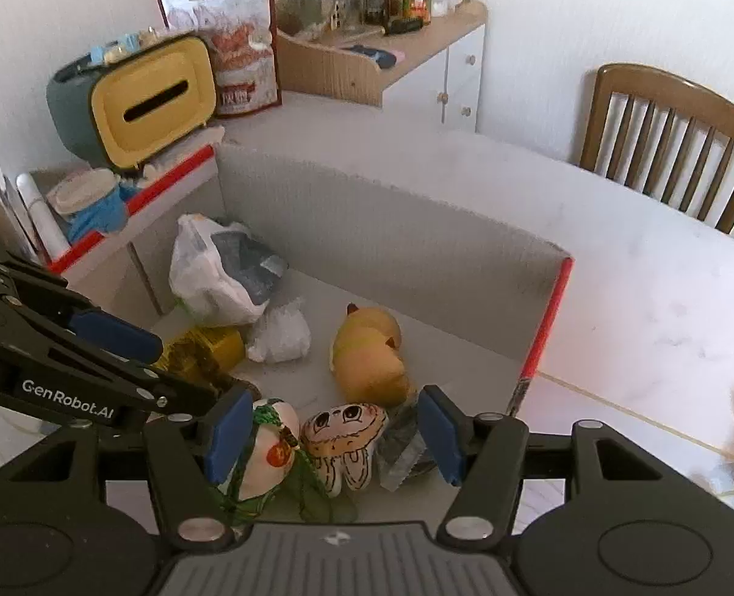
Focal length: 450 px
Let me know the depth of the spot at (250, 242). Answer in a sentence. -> The spot at (250, 242) is at a depth of 33.1 centimeters.
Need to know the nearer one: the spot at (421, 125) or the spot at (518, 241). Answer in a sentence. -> Between the spot at (421, 125) and the spot at (518, 241), the one that comes first in depth is the spot at (518, 241).
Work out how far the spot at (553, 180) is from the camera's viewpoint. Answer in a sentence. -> In camera coordinates, the spot at (553, 180) has a depth of 47.8 centimeters.
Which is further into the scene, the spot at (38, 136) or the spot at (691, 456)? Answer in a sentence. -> Seen from the camera, of the spot at (38, 136) and the spot at (691, 456) the further one is the spot at (38, 136).
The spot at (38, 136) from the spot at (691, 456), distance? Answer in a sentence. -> Measured in 3D, the distance from the spot at (38, 136) to the spot at (691, 456) is 80.1 centimeters.
